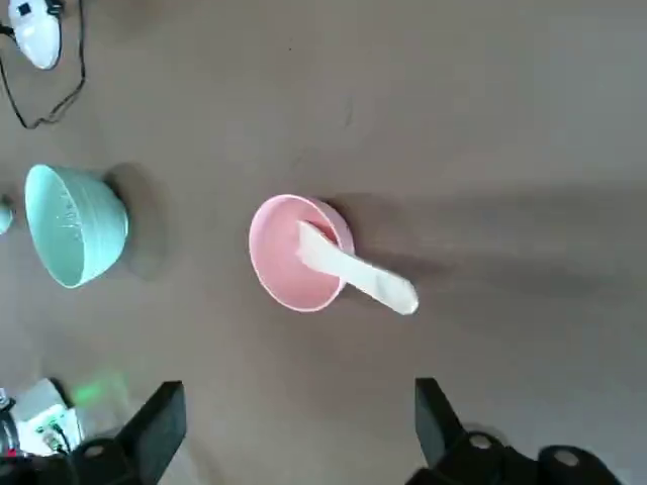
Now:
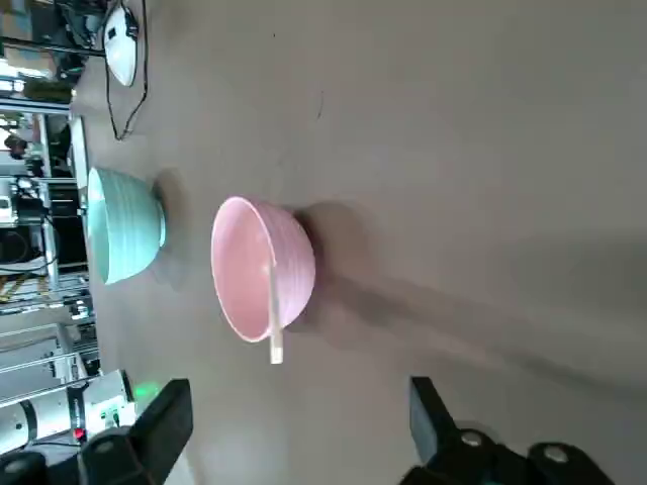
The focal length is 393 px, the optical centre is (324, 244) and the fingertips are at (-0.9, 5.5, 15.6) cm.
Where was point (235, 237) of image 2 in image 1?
[277, 228]
